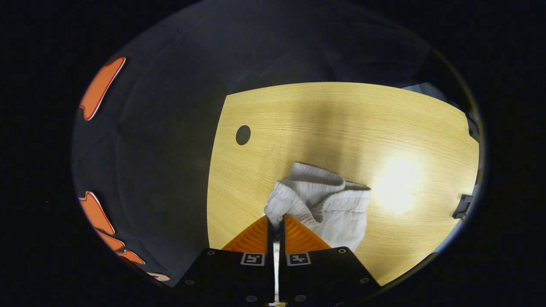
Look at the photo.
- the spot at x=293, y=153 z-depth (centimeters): 26.7
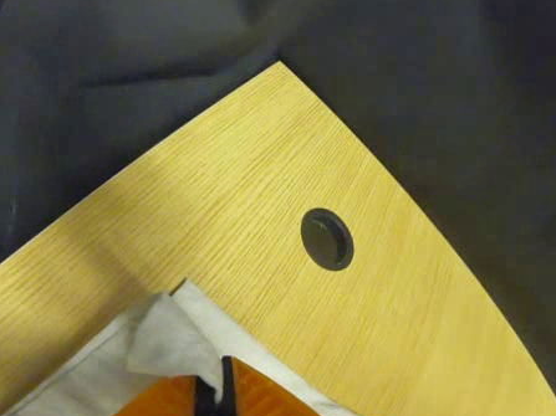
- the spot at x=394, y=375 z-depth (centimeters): 29.9
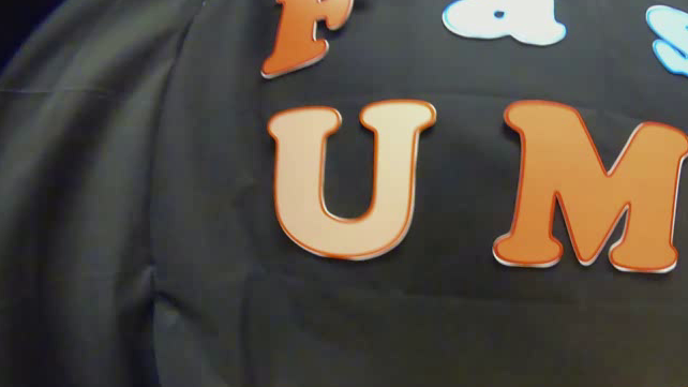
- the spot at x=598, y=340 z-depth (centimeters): 36.3
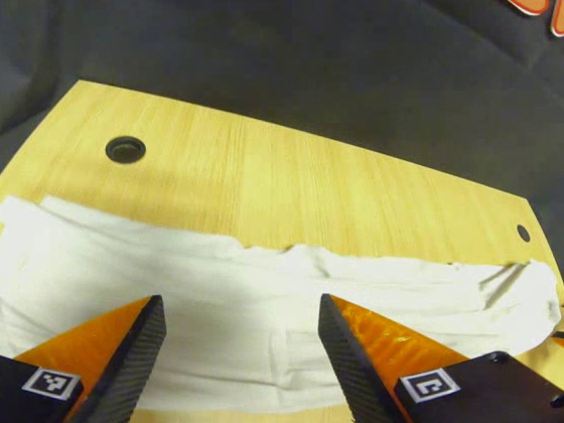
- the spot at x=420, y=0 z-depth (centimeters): 28.7
